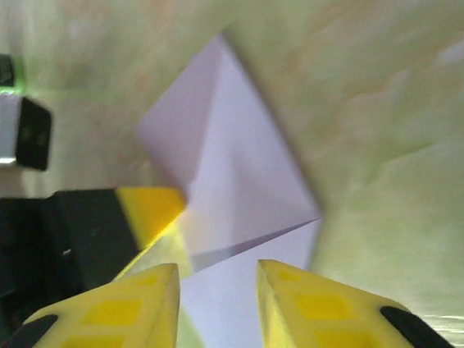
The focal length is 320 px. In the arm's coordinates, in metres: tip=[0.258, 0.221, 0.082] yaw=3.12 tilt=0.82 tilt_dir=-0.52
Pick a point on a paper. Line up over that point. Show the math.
Paper: at (210, 135)
Spot straight below the gripper: (323, 222)
Error right in the image ≈ -0.067 m
Error up in the image ≈ 0.039 m
Image right, in the arm's axes = (cos(yaw), sin(yaw)) = (cos(3.12), sin(3.12)) = (-1.000, 0.022)
Image up, in the arm's axes = (-sin(yaw), cos(yaw)) = (-0.022, -1.000)
Move = error right × image right + error up × image up = -0.067 × (-1.000, 0.022) + 0.039 × (-0.022, -1.000) = (0.066, -0.040) m
Target = tip + move = (0.258, 0.221) + (0.066, -0.040) = (0.324, 0.181) m
Length of the move = √(0.066² + (-0.040)²) = 0.077 m
Lined up to begin with (within 0.02 m)? 0.077 ≥ 0.02, so no
